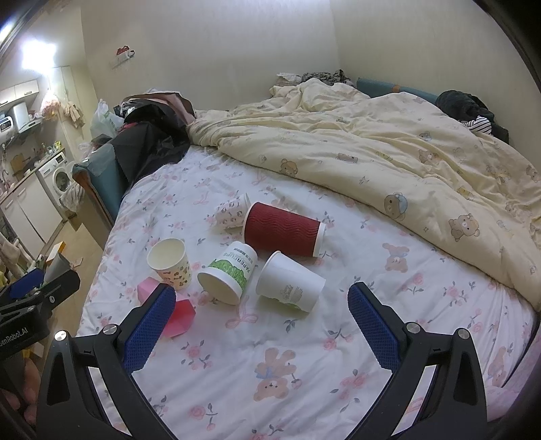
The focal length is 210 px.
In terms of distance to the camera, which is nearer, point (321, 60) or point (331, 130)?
point (331, 130)

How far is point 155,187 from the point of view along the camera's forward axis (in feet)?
2.01

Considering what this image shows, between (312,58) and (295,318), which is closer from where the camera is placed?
(295,318)

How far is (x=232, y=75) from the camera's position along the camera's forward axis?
4.080ft

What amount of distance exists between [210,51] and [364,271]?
1661 millimetres

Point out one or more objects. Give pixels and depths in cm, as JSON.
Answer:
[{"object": "ribbed dark-red cup", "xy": [282, 229], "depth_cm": 32.6}]

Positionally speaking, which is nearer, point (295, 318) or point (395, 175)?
point (295, 318)

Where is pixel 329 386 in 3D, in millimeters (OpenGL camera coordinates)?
(78, -187, -178)

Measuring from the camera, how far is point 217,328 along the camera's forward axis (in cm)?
26.9

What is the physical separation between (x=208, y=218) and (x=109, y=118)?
3.289ft

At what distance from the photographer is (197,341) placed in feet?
0.84

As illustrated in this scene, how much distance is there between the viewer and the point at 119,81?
40.95 inches

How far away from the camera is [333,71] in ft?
4.15

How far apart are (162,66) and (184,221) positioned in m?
1.44

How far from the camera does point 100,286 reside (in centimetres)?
32.1

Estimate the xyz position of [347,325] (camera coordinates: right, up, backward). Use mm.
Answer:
(115, -136, -240)

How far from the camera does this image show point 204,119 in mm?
912

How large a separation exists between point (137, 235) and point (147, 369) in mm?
328
